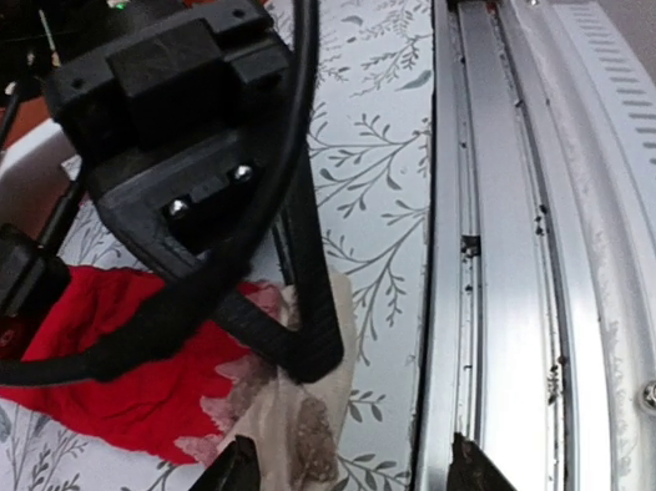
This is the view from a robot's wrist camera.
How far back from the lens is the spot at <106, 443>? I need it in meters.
0.150
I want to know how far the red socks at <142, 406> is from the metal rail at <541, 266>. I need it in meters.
0.159
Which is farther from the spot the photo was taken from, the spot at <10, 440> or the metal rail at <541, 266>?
spot at <10, 440>
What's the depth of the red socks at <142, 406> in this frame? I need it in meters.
0.145
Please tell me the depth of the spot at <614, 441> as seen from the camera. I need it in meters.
0.098
